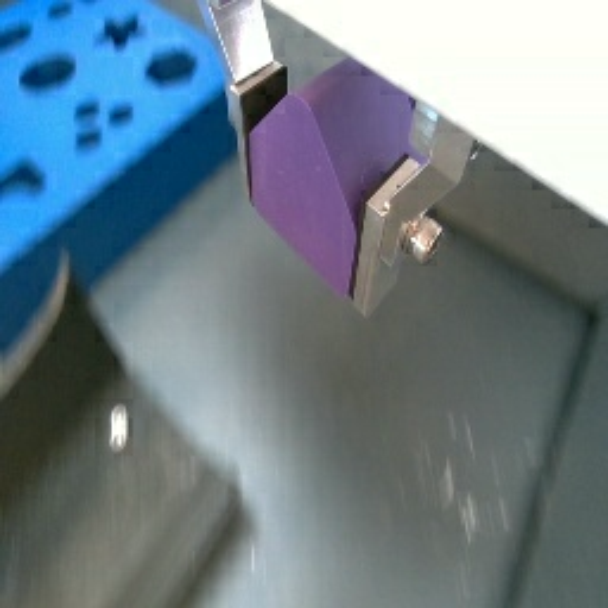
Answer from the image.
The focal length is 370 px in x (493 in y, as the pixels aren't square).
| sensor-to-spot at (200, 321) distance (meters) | 0.245 |
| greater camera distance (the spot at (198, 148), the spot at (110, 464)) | spot at (198, 148) |
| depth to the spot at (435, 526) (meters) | 0.189 |
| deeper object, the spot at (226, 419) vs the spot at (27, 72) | spot at (27, 72) |
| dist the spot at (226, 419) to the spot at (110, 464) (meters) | 0.064 |
